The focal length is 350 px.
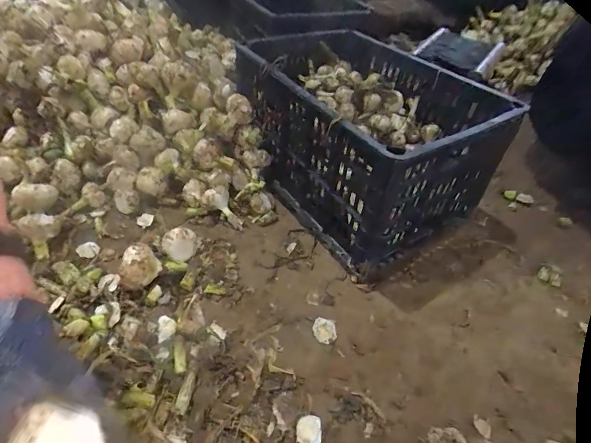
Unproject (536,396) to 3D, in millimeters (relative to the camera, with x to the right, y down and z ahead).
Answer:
(313, 226, 459)

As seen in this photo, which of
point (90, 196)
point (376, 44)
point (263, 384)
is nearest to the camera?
point (263, 384)

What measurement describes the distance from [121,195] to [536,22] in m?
1.548

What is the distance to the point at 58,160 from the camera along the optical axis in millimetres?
661

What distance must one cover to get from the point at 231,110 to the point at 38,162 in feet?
1.247

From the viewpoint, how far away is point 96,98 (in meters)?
0.695

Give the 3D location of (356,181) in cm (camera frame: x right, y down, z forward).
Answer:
(9.2, -6.0, 53.4)

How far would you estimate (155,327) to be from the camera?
49.3cm

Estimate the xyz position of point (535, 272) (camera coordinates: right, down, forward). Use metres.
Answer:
(0.408, 0.086, 0.602)

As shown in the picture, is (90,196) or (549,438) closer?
(549,438)

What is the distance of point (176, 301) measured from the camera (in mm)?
526

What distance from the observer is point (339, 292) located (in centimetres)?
55.6

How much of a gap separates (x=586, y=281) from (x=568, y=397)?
0.220 metres

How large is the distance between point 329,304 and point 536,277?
0.360m

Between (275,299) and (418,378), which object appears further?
(275,299)

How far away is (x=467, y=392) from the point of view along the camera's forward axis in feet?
1.497

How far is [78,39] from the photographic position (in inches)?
28.39

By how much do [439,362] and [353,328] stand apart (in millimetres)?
124

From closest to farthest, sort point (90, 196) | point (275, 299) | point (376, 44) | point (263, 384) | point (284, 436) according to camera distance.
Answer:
point (284, 436), point (263, 384), point (275, 299), point (90, 196), point (376, 44)

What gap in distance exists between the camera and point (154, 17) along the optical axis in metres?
0.845

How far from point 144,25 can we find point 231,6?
16.90 inches

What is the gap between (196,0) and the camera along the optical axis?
1216 millimetres

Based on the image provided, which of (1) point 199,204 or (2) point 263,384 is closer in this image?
(2) point 263,384
